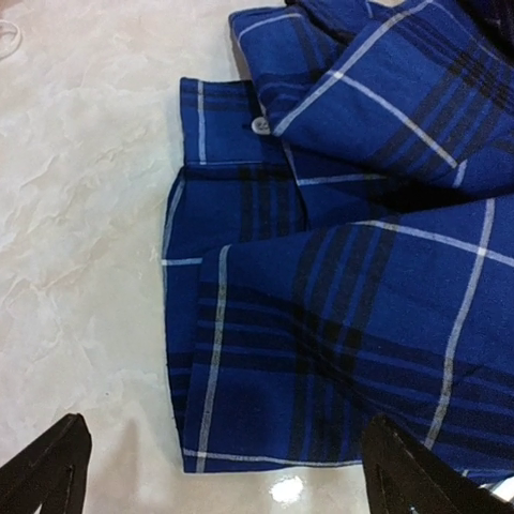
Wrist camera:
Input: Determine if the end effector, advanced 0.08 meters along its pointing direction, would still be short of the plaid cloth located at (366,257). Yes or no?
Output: no
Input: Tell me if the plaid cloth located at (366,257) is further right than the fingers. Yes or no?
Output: yes
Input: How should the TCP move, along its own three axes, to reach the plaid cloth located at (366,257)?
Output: 0.054 meters to the right, 0.029 meters up and 0.058 meters forward
